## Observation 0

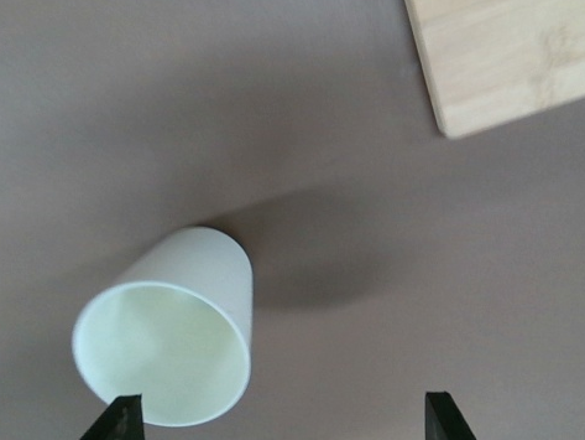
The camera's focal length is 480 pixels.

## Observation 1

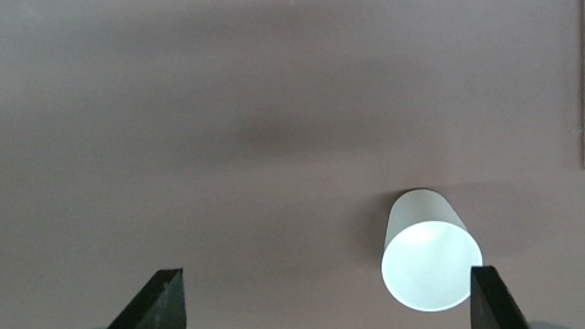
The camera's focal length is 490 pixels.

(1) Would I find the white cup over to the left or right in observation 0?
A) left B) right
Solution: A)
